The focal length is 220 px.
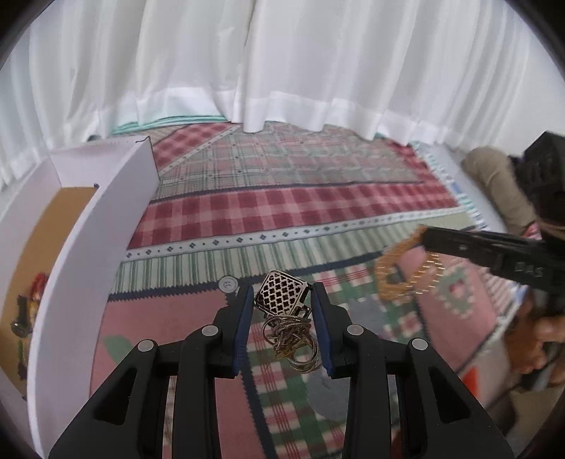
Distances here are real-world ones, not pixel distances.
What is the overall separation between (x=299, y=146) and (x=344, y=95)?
8.98 inches

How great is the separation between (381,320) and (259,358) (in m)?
0.16

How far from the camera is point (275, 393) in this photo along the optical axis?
17.9 centimetres

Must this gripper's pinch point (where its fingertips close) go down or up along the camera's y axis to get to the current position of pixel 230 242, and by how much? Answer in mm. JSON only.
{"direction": "up", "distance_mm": 24}

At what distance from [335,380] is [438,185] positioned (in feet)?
1.83

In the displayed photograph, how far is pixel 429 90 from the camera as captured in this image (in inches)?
18.60

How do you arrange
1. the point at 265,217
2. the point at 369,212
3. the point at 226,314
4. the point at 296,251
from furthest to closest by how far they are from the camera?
the point at 369,212
the point at 265,217
the point at 296,251
the point at 226,314

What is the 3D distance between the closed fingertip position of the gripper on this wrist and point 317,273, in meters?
0.15

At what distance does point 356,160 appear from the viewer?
462 mm

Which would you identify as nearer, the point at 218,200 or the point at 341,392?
the point at 341,392

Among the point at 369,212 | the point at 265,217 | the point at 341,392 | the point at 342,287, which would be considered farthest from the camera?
the point at 369,212

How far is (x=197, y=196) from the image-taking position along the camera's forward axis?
32.9 centimetres

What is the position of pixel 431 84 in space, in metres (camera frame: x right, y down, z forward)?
(0.490, -0.485, 0.450)

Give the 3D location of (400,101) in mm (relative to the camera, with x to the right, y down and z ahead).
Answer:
(359, -396, 488)

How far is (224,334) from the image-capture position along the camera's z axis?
7.6cm

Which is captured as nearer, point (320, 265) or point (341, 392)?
point (341, 392)

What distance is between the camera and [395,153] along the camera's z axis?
0.54 meters

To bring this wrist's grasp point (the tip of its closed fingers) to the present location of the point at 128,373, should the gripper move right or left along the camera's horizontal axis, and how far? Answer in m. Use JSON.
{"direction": "left", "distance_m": 0.050}

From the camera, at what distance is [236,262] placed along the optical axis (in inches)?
10.59

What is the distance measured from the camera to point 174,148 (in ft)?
1.34

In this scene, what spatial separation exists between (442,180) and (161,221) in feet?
2.33

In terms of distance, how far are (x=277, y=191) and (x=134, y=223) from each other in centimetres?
23.5

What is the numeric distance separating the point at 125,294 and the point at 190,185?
0.683 ft

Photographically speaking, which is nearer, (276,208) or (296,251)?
(296,251)

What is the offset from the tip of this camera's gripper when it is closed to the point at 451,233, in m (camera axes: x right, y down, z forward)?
(0.139, -0.035, 0.007)

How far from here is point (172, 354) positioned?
0.212ft

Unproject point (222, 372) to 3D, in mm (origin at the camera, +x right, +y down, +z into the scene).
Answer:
(-21, 49, 64)
